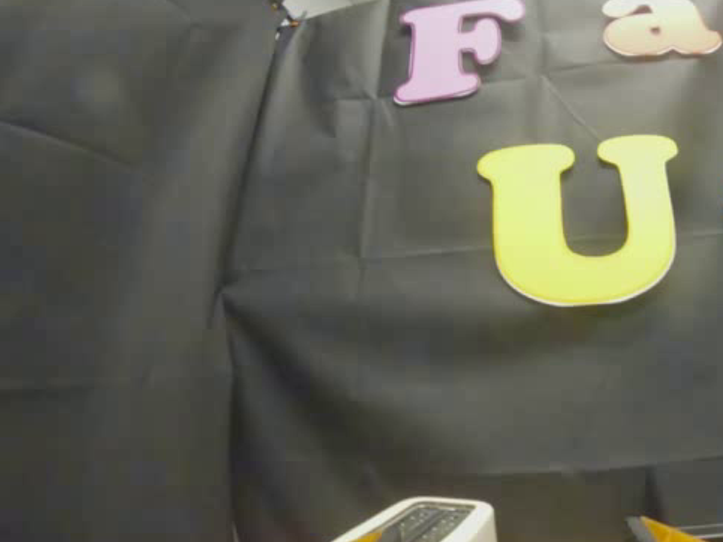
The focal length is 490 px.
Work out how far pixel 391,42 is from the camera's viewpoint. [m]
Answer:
Estimated at 1.110 metres.
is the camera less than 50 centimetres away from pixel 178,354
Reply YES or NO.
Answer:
NO.
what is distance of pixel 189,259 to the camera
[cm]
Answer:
82.7 centimetres, roughly.
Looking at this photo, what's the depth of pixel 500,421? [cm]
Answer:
Around 68.8 centimetres.
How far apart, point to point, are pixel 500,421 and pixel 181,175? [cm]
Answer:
They're about 75.0 centimetres apart.
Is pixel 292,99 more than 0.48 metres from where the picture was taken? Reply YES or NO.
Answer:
YES.
